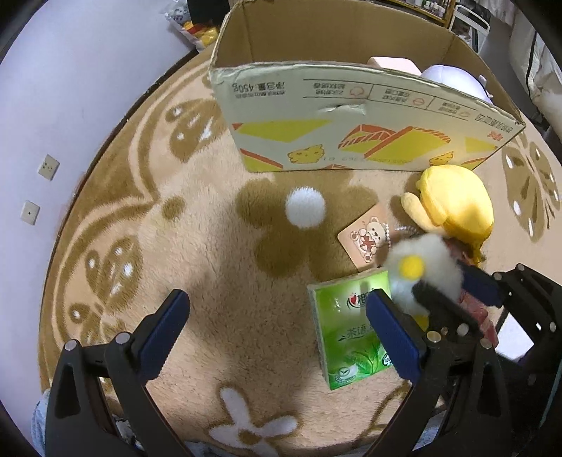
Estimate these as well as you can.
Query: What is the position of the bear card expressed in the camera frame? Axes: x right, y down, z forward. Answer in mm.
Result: (68, 9, 159)
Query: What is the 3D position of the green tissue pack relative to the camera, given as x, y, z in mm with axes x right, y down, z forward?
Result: (43, 64, 116)
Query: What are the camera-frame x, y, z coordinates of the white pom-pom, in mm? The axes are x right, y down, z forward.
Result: (22, -18, 175)
